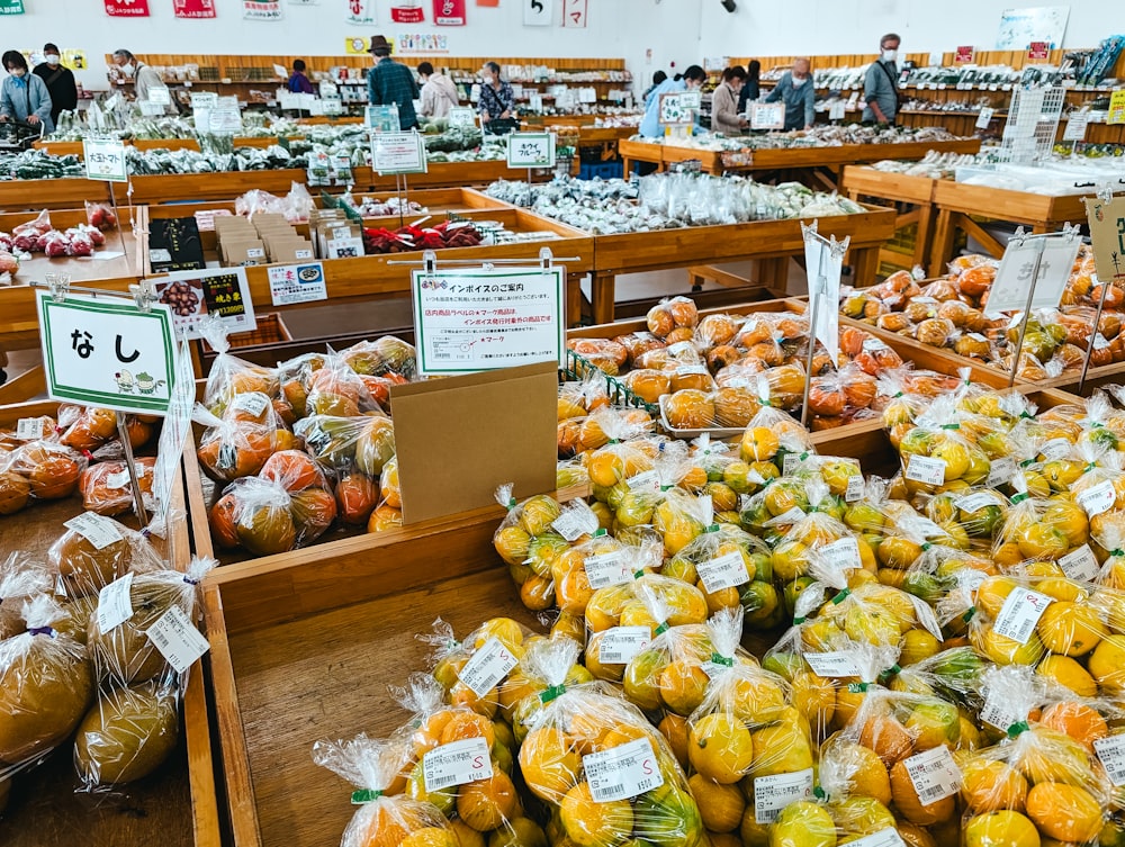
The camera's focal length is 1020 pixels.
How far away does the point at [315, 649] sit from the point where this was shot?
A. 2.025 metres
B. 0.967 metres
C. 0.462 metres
A
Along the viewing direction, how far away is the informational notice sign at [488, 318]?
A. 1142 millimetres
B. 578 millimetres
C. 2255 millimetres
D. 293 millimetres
C
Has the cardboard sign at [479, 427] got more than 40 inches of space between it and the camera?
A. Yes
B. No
A
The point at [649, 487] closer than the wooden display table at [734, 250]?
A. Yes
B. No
A
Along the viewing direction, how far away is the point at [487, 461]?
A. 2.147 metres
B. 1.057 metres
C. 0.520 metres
A
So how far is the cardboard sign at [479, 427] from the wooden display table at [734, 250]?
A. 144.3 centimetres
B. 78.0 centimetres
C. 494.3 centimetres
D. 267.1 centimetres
D
